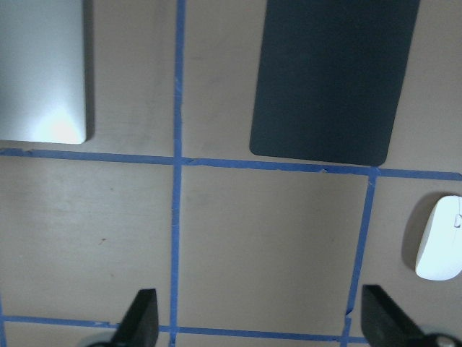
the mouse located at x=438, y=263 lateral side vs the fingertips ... right
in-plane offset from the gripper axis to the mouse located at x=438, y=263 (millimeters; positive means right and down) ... 247, 79
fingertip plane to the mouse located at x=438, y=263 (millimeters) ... 253
